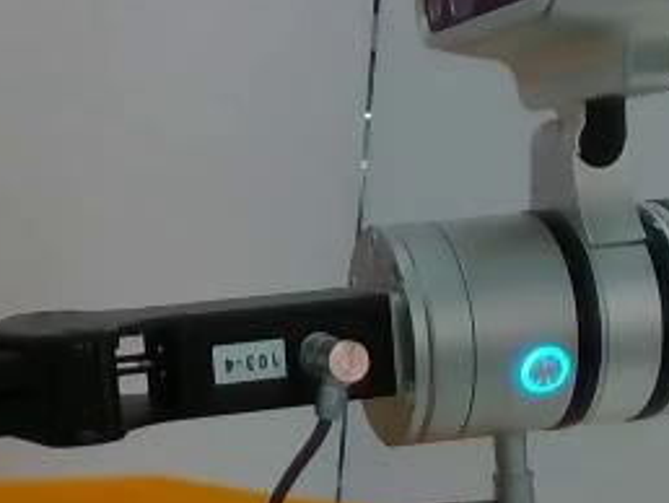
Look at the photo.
Point (x=185, y=198) is how far from the camera? Use a full sentence.
Answer:
The depth of point (x=185, y=198) is 79.0 centimeters.
If I'm looking through this camera, how far away is point (x=641, y=22)? Use a full sentence.
Answer:
The camera sees point (x=641, y=22) at a depth of 37.9 centimeters.
Camera distance of point (x=58, y=76)? Use a full sentence.
Answer:
Seen from the camera, point (x=58, y=76) lies at a depth of 70.4 centimeters.
I need to know which is nearer the camera, point (x=584, y=245) or point (x=372, y=40). Use a full sentence.
Answer:
From the camera's viewpoint, the closer of point (x=584, y=245) and point (x=372, y=40) is point (x=584, y=245).
Please tell me the depth of point (x=211, y=125) as seen from the camera. Use a full sentence.
Answer:
The range from the camera to point (x=211, y=125) is 81.0 centimeters.
